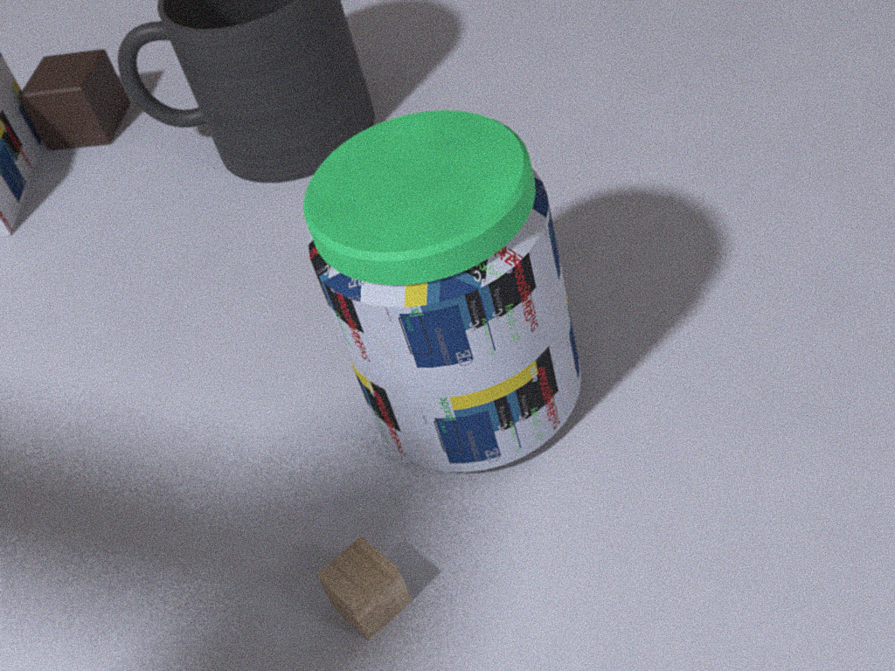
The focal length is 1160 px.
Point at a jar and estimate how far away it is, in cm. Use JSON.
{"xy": [446, 287], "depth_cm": 39.0}
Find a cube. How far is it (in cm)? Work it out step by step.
Location: (75, 100)
Opposite edges: (68, 54), (80, 146)
Size in pixels = sqrt((80 - 68)^2 + (146 - 54)^2) = 93 px
True size: about 5.5 cm
Depth = focal length * true size / size in pixels = 1160 * 5.5 / 93 = 68.6 cm
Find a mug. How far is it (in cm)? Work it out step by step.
Location: (260, 80)
Opposite edges: (128, 91), (368, 91)
Size in pixels = 368 - 128 = 240 px
True size: about 13.0 cm
Depth = focal length * true size / size in pixels = 1160 * 13.0 / 240 = 62.8 cm
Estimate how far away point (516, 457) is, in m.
0.45
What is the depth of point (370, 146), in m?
0.43
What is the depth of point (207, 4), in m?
0.63
